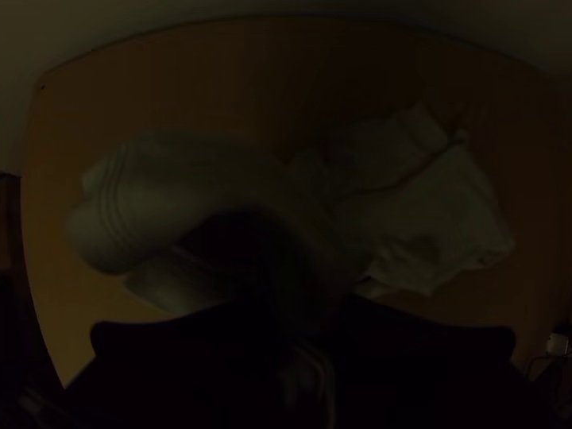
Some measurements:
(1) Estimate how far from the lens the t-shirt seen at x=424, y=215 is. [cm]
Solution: The camera is 26.5 centimeters from the t-shirt seen at x=424, y=215.
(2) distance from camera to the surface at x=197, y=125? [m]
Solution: Close to 0.289 meters.
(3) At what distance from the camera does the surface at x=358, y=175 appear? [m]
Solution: It's about 0.261 meters away.
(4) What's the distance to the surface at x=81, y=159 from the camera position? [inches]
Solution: Looks like 10.4 inches.
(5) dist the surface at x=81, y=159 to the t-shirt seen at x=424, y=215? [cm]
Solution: Close to 40.6 centimeters.
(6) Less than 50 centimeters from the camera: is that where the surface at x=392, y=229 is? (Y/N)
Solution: Y
